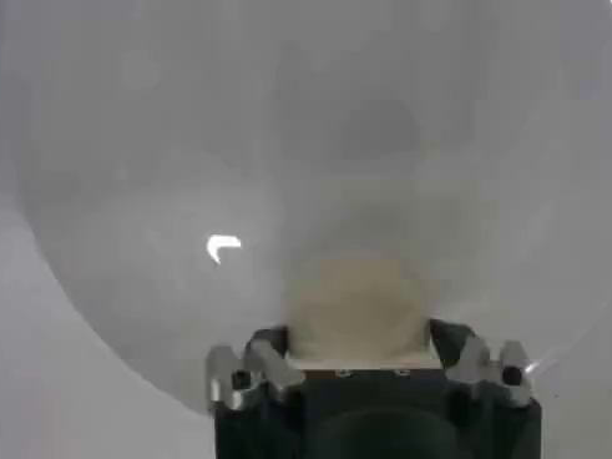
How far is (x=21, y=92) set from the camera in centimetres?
18.0

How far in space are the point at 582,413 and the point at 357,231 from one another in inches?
8.21

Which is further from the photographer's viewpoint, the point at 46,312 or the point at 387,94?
the point at 46,312

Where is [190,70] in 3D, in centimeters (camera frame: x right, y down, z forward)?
(-5.2, -7.2, 19.0)

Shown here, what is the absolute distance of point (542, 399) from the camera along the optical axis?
0.827 feet

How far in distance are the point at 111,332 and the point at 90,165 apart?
85mm

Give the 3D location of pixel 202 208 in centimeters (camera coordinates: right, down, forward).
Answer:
(-5.1, -1.0, 20.7)

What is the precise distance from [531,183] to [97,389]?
264 mm

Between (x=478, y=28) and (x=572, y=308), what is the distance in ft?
0.565

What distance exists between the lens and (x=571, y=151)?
207mm

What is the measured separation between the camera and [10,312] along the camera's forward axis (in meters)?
0.220

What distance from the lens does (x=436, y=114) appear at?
0.200m

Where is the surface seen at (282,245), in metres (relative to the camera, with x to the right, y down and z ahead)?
(-0.012, 0.008, 0.214)

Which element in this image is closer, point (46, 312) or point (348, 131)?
point (348, 131)

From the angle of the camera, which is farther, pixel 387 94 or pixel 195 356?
pixel 195 356

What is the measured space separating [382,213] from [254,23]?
0.108 m

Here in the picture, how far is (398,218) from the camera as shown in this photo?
213 mm

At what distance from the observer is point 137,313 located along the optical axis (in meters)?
0.216

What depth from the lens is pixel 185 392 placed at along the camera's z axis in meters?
0.229

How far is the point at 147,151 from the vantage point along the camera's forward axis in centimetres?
19.8

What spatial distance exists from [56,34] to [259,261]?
13.0cm
